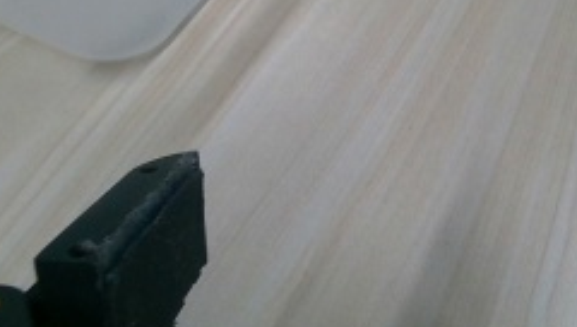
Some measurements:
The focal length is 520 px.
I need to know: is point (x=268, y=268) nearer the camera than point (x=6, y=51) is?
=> yes
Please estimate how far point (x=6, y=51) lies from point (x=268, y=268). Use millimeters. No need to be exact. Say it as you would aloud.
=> one hundred sixteen millimetres
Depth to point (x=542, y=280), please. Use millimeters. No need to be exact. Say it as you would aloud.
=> one hundred forty millimetres
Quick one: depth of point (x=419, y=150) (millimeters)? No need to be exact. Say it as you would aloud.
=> one hundred sixty-two millimetres
